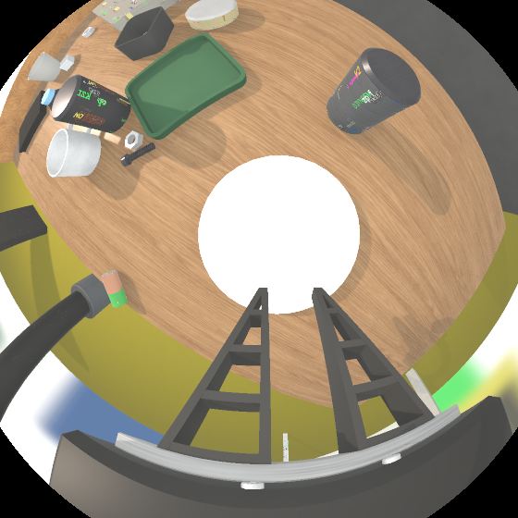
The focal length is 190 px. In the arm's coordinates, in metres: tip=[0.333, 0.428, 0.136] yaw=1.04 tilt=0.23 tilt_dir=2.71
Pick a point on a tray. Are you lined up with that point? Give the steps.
Tray: at (183, 84)
Going straight down, the gripper lands at: (277, 235)
Gap right in the picture: about -0.133 m
Gap up in the picture: about 0.230 m
Picture right, in the arm's axes = (cos(yaw), sin(yaw)) = (cos(1.04), sin(1.04)) = (0.506, 0.862)
Picture up, in the arm's axes = (-sin(yaw), cos(yaw)) = (-0.862, 0.506)
Move = gap right * picture right + gap up * picture up = -0.133 * (0.506, 0.862) + 0.230 * (-0.862, 0.506) = (-0.266, 0.002) m
Target = tip + move = (0.333, 0.428) + (-0.266, 0.002) = (0.067, 0.430) m
Length of the move = sqrt((-0.266)^2 + 0.002^2) = 0.266 m
Lined up (within 0.02 m)? 0.266 >= 0.02, so no
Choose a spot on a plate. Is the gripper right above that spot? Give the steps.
Plate: at (278, 232)
Going straight down, the gripper lands at: (277, 235)
Gap right in the picture: about 0.002 m
Gap up in the picture: about 0.004 m
Picture right, in the arm's axes = (cos(yaw), sin(yaw)) = (cos(1.04), sin(1.04)) = (0.506, 0.862)
Picture up, in the arm's axes = (-sin(yaw), cos(yaw)) = (-0.862, 0.506)
Move = gap right * picture right + gap up * picture up = 0.002 * (0.506, 0.862) + 0.004 * (-0.862, 0.506) = (-0.002, 0.004) m
Target = tip + move = (0.333, 0.428) + (-0.002, 0.004) = (0.331, 0.432) m
Length of the move = sqrt((-0.002)^2 + 0.004^2) = 0.004 m
Lined up (within 0.02 m)? 0.004 < 0.02, so yes
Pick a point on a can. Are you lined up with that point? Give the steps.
Can: at (373, 92)
Going straight down, the gripper lands at: (277, 235)
Gap right in the picture: about 0.077 m
Gap up in the picture: about 0.153 m
Picture right, in the arm's axes = (cos(yaw), sin(yaw)) = (cos(1.04), sin(1.04)) = (0.506, 0.862)
Picture up, in the arm's axes = (-sin(yaw), cos(yaw)) = (-0.862, 0.506)
Move = gap right * picture right + gap up * picture up = 0.077 * (0.506, 0.862) + 0.153 * (-0.862, 0.506) = (-0.093, 0.144) m
Target = tip + move = (0.333, 0.428) + (-0.093, 0.144) = (0.240, 0.572) m
Length of the move = sqrt((-0.093)^2 + 0.144^2) = 0.171 m
Lined up (within 0.02 m)? 0.171 >= 0.02, so no
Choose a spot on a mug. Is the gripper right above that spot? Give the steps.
Mug: at (78, 154)
Going straight down, the gripper lands at: (277, 235)
Gap right in the picture: about -0.299 m
Gap up in the picture: about 0.147 m
Picture right, in the arm's axes = (cos(yaw), sin(yaw)) = (cos(1.04), sin(1.04)) = (0.506, 0.862)
Picture up, in the arm's axes = (-sin(yaw), cos(yaw)) = (-0.862, 0.506)
Move = gap right * picture right + gap up * picture up = -0.299 * (0.506, 0.862) + 0.147 * (-0.862, 0.506) = (-0.278, -0.183) m
Target = tip + move = (0.333, 0.428) + (-0.278, -0.183) = (0.055, 0.245) m
Length of the move = sqrt((-0.278)^2 + (-0.183)^2) = 0.333 m
Lined up (within 0.02 m)? 0.333 >= 0.02, so no
